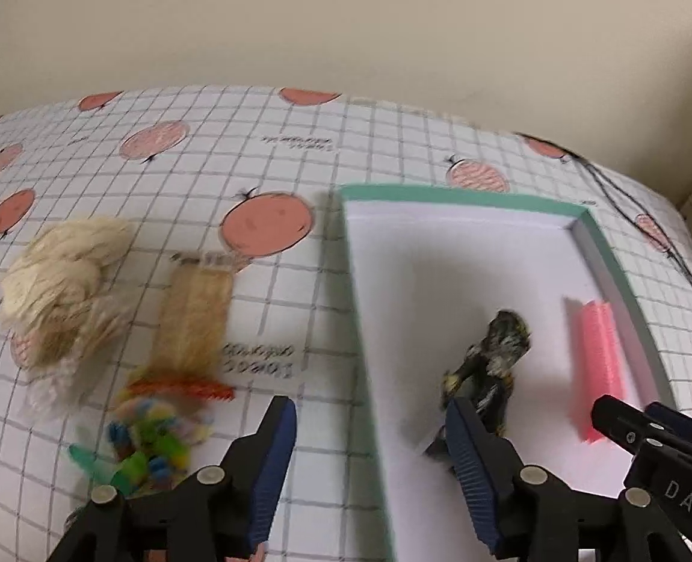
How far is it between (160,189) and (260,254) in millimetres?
122

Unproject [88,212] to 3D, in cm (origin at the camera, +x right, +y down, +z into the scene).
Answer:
(-22.6, -6.5, 26.4)

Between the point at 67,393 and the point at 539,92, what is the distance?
0.568 metres

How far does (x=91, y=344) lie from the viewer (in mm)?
175

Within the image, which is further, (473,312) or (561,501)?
(473,312)

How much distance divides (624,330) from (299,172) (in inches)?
12.13

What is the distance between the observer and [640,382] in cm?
22.0

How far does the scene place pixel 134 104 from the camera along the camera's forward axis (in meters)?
0.367

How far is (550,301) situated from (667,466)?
19.7 centimetres

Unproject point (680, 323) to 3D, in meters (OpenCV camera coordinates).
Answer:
(0.353, 0.036, 0.270)

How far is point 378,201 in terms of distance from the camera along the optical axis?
10.67 inches

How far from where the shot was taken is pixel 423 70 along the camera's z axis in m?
0.408

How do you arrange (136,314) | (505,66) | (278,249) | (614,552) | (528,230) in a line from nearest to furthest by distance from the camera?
(614,552)
(136,314)
(278,249)
(528,230)
(505,66)

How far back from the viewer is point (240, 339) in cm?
21.7

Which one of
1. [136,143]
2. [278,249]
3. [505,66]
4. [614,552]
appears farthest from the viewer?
[505,66]

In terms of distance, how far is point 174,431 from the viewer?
0.471 feet

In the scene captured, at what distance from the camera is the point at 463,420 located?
0.096 m

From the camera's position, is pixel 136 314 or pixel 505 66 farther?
pixel 505 66

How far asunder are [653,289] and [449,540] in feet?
1.077

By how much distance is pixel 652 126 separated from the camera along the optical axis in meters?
0.379

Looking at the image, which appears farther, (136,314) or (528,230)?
(528,230)

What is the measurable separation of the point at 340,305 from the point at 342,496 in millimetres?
118

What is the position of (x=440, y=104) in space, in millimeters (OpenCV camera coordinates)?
(121, -237, 442)
